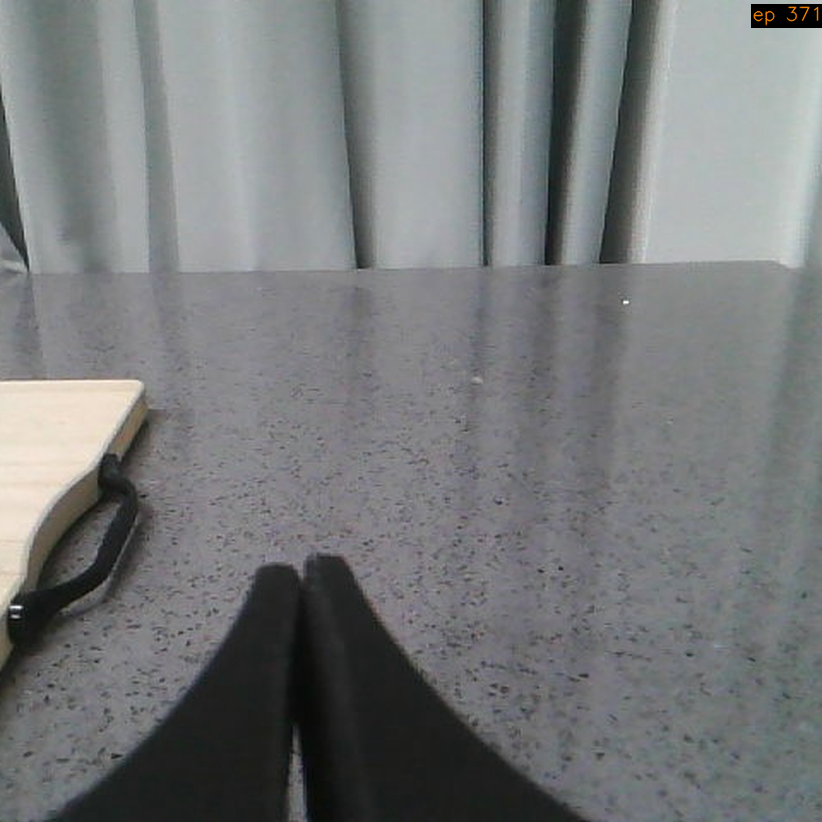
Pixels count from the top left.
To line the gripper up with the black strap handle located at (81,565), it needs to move 8.2 centimetres to the left.
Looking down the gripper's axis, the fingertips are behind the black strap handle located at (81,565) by 16.9 centimetres.
